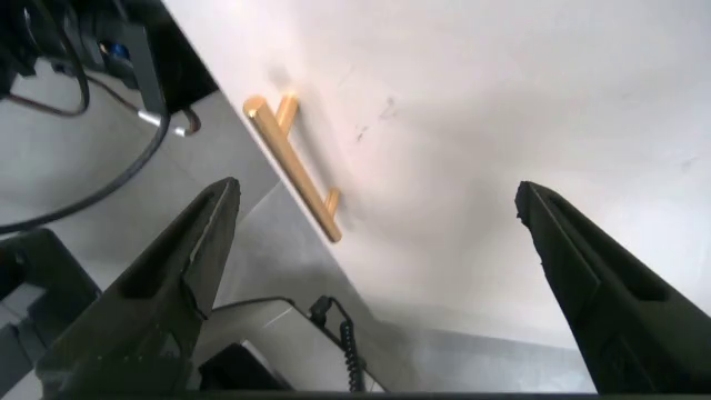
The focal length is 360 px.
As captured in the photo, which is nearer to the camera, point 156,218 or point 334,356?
point 334,356

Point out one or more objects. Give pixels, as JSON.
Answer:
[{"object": "handle", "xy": [296, 167]}]

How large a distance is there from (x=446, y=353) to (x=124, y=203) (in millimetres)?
710

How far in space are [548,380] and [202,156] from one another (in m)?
0.827

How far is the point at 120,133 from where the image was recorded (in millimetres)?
646

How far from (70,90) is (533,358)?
0.929 metres

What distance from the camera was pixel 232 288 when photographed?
0.919 meters

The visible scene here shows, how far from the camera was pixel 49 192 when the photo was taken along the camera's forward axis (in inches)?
24.02

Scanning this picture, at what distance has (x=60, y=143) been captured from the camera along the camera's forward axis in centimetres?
58.6

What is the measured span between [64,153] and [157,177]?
16.4 cm

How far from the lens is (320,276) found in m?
0.882

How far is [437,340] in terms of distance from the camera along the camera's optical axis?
2.455ft

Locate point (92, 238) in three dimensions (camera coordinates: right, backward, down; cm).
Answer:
(-51.1, -70.1, 7.8)

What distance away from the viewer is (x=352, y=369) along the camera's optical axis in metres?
0.552

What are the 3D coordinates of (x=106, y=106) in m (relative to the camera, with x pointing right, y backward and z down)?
(-0.420, -0.607, -0.156)

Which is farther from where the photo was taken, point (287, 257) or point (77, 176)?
point (287, 257)

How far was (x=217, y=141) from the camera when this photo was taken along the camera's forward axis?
808 millimetres
